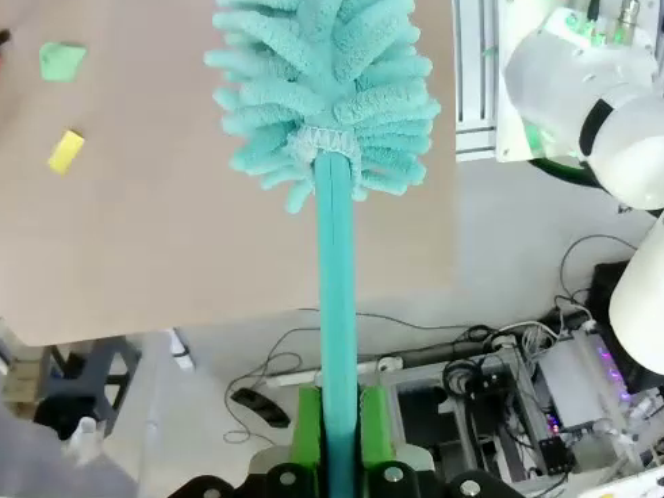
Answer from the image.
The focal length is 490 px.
Q: Could you estimate how far the surface at column 169, row 420 is from the camera? Reply in plain English.
A: About 7.4 ft.
Q: Depth of the surface at column 597, row 401 from the viewer? Reply in plain English.
A: The surface at column 597, row 401 sits about 5.7 ft away.
Q: distance from camera to the surface at column 261, row 31? Reply in plain English.
A: Roughly 0.4 ft from the viewpoint.
Q: How far is the surface at column 453, row 333 from where the picture was taken? Reply in plain English.
A: About 6.3 ft from the camera.
Q: Estimate the camera's range to the surface at column 571, row 232. Reply in plain English.
A: I'd say 5.4 ft.
